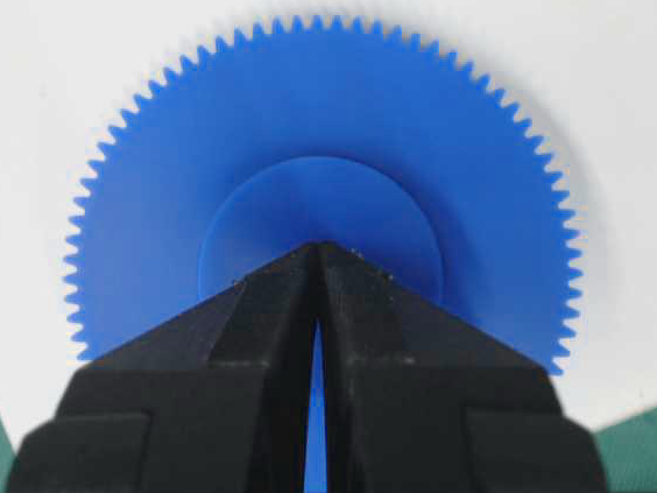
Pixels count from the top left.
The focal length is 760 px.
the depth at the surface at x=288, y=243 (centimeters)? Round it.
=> About 17 cm
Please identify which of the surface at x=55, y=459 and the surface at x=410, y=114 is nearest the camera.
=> The surface at x=55, y=459
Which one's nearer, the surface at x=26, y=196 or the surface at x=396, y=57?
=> The surface at x=396, y=57
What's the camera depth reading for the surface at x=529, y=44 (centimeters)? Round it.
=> About 18 cm
